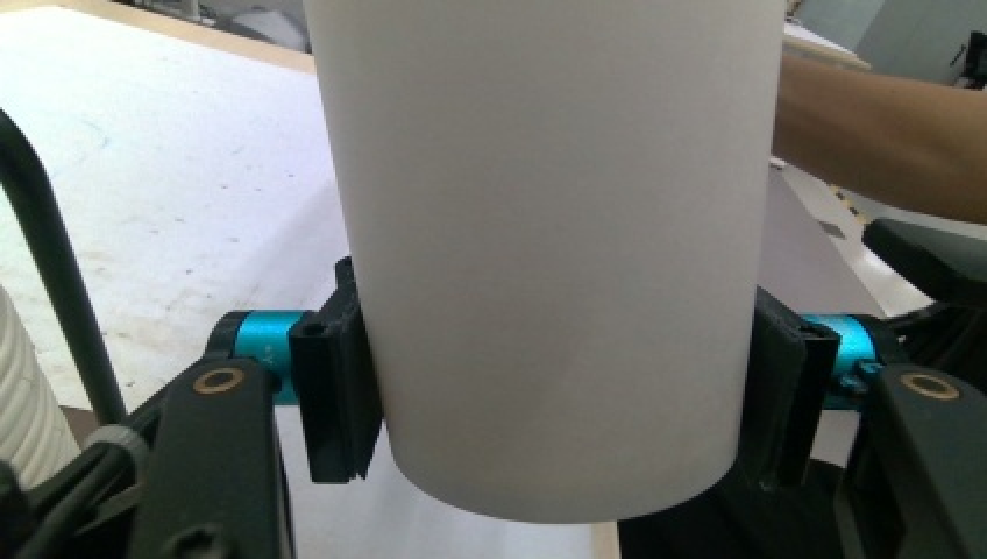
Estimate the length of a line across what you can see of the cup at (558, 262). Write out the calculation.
Actual size ≈ 5.7 cm
Edge pixels: (354, 262), (757, 262)
Size in the image = 757 - 354 = 403 px
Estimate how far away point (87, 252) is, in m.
0.24
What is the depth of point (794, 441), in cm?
7.4
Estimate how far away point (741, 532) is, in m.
0.32
